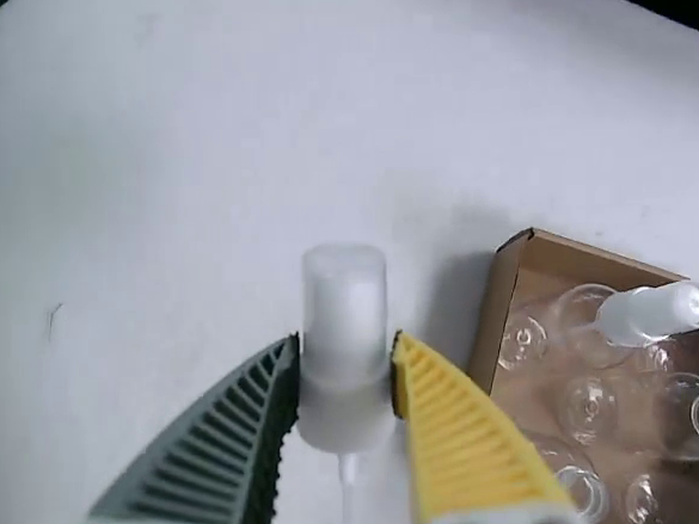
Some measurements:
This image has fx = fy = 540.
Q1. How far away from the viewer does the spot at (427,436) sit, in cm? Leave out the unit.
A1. 10.0

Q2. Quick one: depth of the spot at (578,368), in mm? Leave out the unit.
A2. 327

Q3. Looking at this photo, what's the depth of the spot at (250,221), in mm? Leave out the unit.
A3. 334

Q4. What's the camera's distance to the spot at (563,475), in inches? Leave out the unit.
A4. 12.0

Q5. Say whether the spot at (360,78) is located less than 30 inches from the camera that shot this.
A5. Yep

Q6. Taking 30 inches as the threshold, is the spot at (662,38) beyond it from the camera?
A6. Nope

